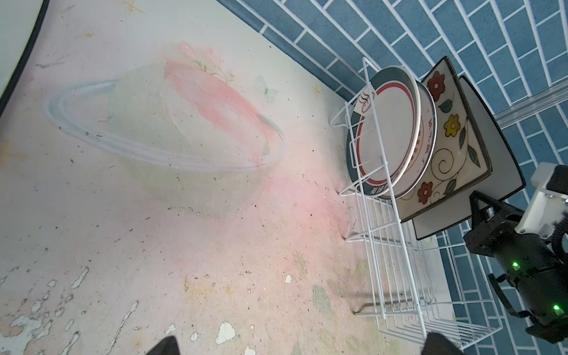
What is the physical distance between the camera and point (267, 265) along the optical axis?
12.31 inches

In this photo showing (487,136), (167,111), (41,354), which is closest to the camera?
(41,354)

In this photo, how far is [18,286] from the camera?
18.8cm

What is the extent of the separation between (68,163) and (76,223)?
0.049 metres

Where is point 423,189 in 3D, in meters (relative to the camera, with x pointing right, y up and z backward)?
(0.246, -0.021, -0.428)

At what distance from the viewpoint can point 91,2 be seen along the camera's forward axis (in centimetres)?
29.8

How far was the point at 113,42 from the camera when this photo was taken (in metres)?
0.297

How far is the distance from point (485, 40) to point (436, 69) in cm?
18.1

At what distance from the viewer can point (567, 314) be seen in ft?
0.759

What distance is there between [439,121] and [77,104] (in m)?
0.473

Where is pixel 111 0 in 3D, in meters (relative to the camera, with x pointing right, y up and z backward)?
(-0.191, 0.185, -0.313)

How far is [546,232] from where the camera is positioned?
28.7 cm

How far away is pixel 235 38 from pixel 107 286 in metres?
0.362

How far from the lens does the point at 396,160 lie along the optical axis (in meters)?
0.366

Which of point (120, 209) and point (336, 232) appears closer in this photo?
point (120, 209)

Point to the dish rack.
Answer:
(404, 249)

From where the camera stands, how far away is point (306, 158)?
1.414ft

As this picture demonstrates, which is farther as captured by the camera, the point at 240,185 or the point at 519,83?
the point at 519,83
